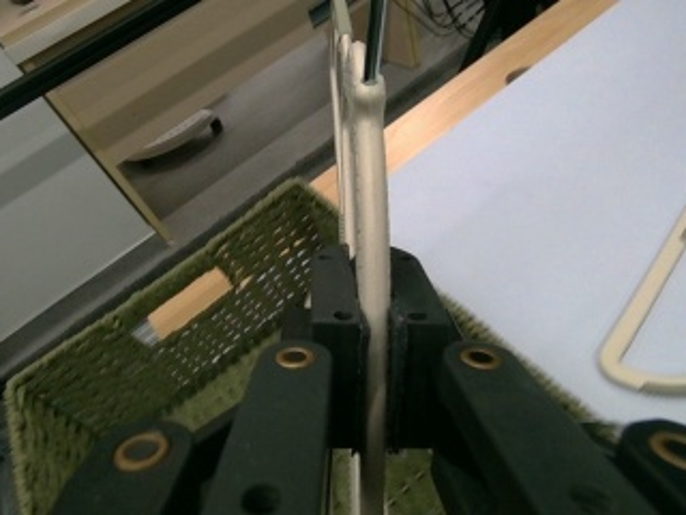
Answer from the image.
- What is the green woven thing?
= A basket.
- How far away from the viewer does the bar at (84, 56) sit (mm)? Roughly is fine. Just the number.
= 881
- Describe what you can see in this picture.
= Black gripper jaws hold a slim cream-coloured object upright above a green woven basket, beside a white surface with a wooden edge.
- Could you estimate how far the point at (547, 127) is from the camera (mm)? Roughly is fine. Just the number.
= 503
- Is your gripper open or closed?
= It is closed around a pale, slim object.
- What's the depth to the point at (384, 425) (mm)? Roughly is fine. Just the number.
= 87
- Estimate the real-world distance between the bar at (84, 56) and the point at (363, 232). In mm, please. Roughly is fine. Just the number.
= 1023
